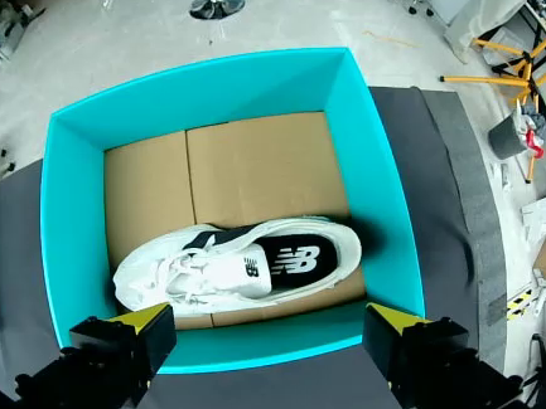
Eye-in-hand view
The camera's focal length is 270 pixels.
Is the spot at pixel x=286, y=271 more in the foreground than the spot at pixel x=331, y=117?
Yes.
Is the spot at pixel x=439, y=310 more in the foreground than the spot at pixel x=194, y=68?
No.
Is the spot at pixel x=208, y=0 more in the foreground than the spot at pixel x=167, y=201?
No.
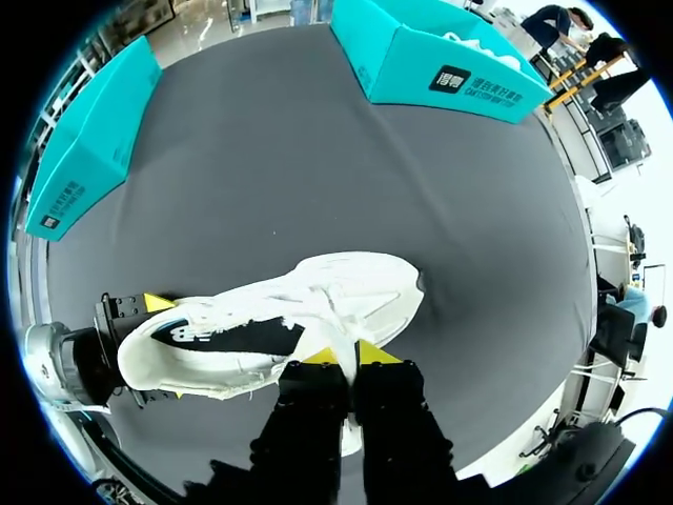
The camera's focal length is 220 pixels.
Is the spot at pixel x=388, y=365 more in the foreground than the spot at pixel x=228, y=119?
Yes.
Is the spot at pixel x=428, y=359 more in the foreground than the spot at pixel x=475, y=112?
Yes.
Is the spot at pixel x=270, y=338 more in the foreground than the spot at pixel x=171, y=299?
Yes.
